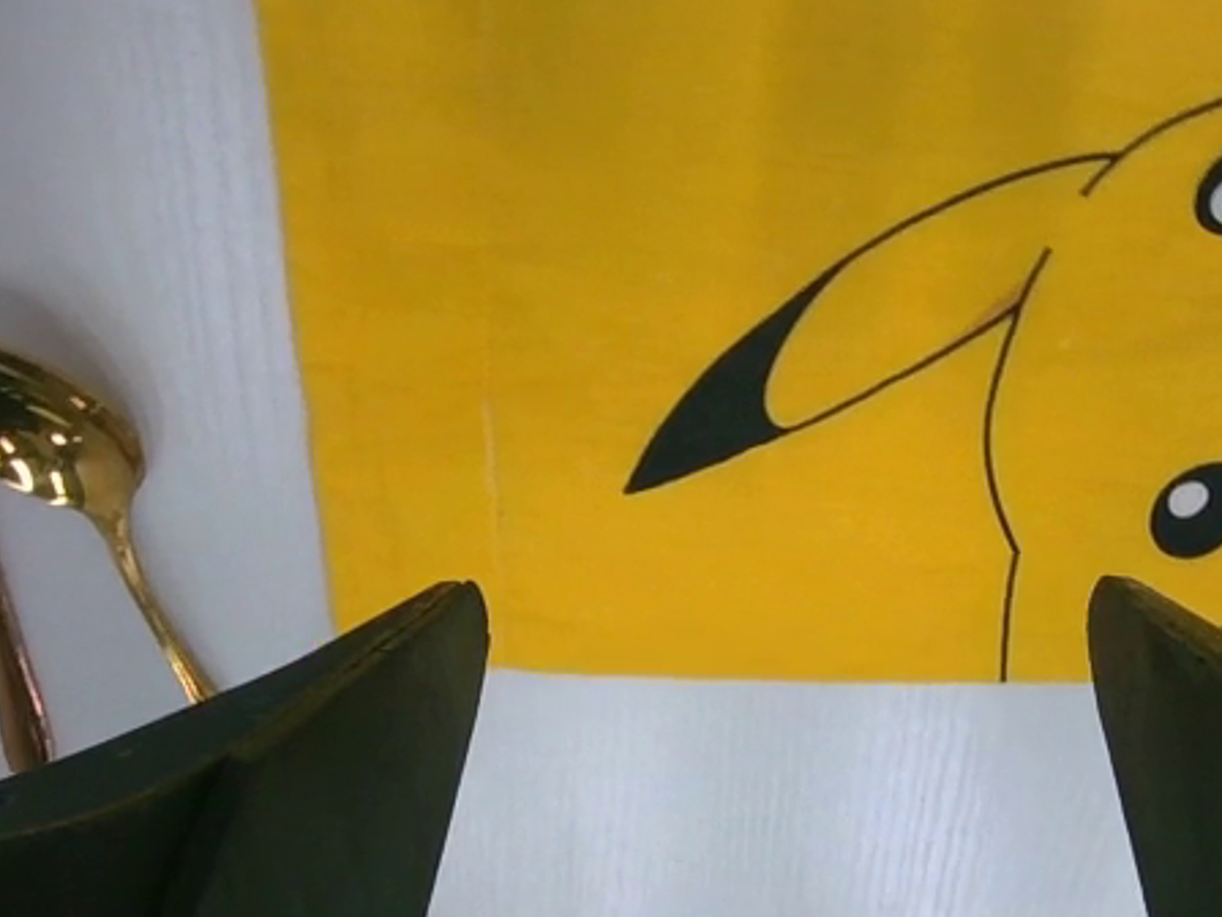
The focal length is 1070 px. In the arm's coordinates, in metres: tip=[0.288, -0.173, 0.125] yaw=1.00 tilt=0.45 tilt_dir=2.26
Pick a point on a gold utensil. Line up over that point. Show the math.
Gold utensil: at (17, 418)
Where the gripper would land: (720, 355)
Error right in the picture ≈ -0.147 m
Error up in the picture ≈ -0.001 m
Picture right, in the arm's axes = (cos(yaw), sin(yaw)) = (cos(1.00), sin(1.00)) = (0.540, 0.841)
Picture up, in the arm's axes = (-sin(yaw), cos(yaw)) = (-0.841, 0.540)
Move = error right · picture right + error up · picture up = -0.147 · (0.540, 0.841) + (-0.001) · (-0.841, 0.540) = (-0.079, -0.124) m
New position = tip + move = (0.288, -0.173) + (-0.079, -0.124) = (0.209, -0.297) m
Length of the move = √((-0.079)² + (-0.124)²) = 0.147 m
Lined up before moving (within 0.02 m)? 0.147 ≥ 0.02, so no
